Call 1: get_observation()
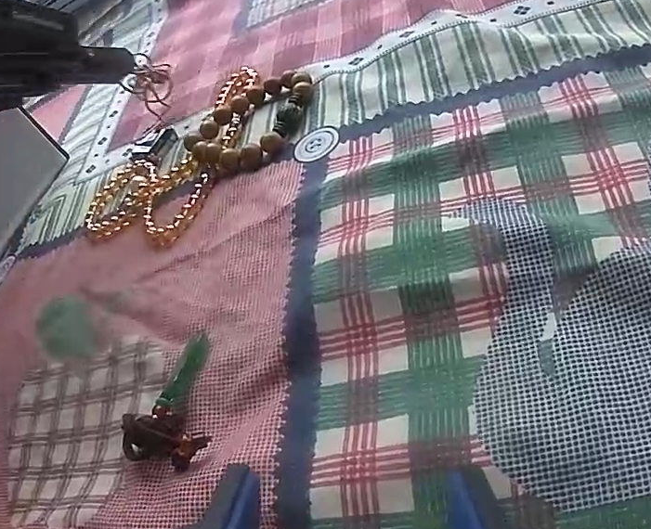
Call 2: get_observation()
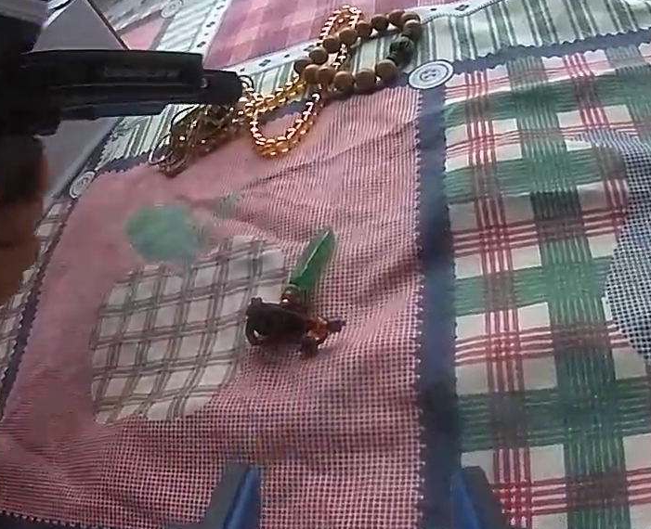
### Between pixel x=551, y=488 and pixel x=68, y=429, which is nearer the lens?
pixel x=551, y=488

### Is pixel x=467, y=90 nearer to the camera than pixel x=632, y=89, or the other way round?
pixel x=632, y=89

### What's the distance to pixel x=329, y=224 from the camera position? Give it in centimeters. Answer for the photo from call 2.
24.8

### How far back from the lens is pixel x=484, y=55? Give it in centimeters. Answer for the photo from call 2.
27.8

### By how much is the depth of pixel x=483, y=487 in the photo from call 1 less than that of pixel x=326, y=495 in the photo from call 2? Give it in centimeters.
7.6

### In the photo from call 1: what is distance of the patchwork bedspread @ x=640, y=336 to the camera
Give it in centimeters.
15.4

